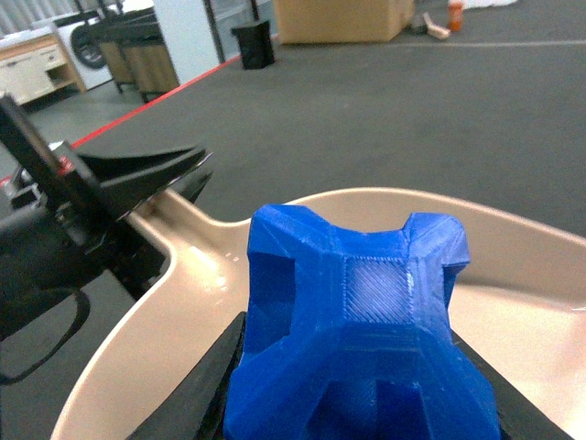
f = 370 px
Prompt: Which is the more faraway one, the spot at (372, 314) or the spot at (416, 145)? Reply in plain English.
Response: The spot at (416, 145) lies farther out.

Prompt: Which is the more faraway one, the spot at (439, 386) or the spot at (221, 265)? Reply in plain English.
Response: The spot at (221, 265) lies farther out.

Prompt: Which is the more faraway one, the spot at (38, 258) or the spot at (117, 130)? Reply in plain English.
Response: The spot at (117, 130) lies farther out.

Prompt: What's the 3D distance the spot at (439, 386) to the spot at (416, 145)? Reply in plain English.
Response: Around 72.2 cm.

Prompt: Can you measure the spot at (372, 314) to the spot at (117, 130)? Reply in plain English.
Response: It comes to 109.8 cm.

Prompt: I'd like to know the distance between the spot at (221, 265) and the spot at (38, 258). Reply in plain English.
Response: Around 10.1 cm, point to point.

